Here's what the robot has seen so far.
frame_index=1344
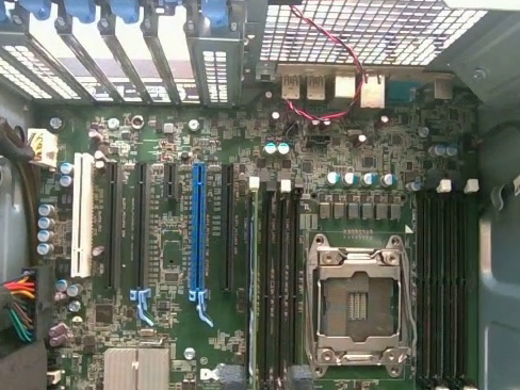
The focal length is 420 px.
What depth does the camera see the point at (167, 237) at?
30.4 centimeters.
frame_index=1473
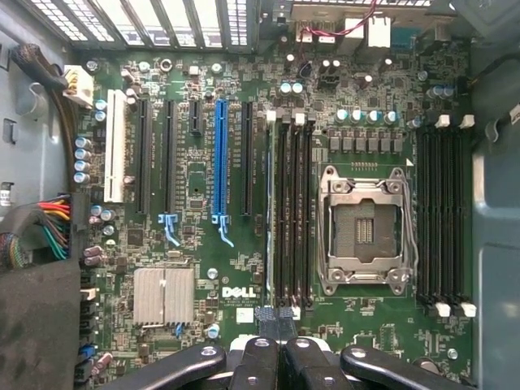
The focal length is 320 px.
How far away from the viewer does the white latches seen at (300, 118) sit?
24.3 centimeters.
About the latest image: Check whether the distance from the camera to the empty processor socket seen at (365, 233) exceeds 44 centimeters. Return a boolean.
False
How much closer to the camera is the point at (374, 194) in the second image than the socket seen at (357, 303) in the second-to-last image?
5.0 centimeters.
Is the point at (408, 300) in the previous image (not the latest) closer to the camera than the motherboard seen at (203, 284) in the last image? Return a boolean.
False
